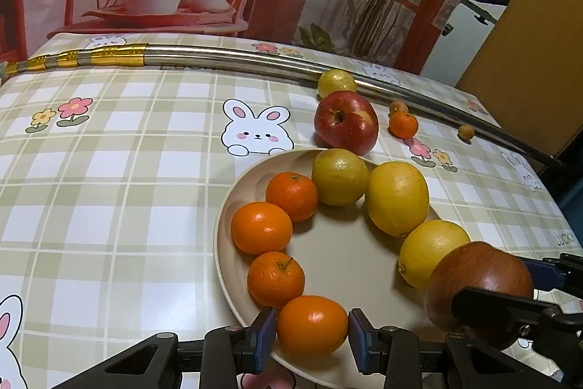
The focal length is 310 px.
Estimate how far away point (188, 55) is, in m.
0.303
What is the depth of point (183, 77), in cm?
30.3
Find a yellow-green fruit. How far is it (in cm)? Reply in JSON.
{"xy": [336, 83], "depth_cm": 32.6}
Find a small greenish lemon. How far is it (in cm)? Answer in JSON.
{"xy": [339, 176], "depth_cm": 21.9}
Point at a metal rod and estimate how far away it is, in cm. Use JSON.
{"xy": [233, 60], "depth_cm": 32.1}
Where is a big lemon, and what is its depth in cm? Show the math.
Location: (397, 198)
Edges: (397, 161), (397, 237)
Span in pixels = 237 - 161 = 76 px
Real span ≈ 5.8 cm
Depth = focal length × real span / span in pixels = 310 × 5.8 / 76 = 23.7 cm
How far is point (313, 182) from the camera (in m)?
0.229
